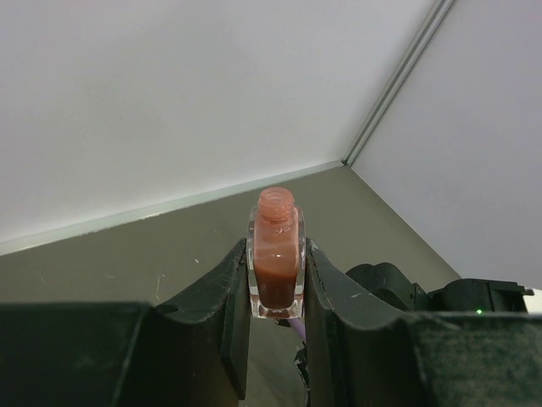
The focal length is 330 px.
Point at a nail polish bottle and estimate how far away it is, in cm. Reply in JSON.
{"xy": [275, 241], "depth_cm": 11.2}
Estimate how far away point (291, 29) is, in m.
0.542
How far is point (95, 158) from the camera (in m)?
0.494
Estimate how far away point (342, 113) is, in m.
0.811
